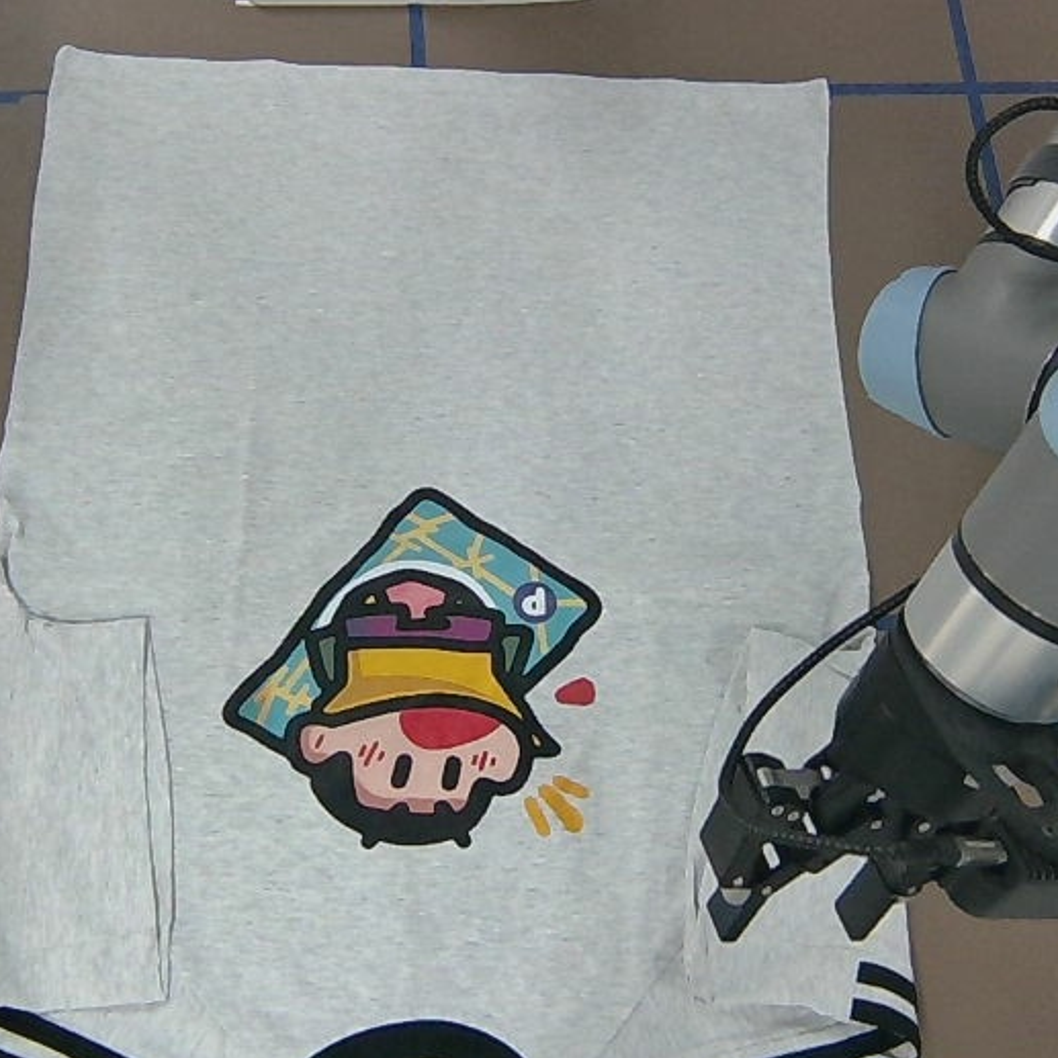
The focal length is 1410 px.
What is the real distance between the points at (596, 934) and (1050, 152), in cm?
46.3
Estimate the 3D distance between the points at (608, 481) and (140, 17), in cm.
48.6
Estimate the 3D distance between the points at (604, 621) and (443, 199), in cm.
31.5
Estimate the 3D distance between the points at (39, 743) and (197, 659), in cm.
9.6
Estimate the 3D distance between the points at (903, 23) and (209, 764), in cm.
72.2
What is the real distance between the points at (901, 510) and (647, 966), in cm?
31.8
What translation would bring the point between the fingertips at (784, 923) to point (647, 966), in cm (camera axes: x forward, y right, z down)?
9.5, -5.6, 5.5
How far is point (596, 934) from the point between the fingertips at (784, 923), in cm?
13.8
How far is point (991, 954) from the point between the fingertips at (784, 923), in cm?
18.3
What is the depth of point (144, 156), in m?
0.96
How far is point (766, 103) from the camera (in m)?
1.01
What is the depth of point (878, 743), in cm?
56.2
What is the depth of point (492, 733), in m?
0.81
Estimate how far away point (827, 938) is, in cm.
77.0
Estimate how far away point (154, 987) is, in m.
0.74
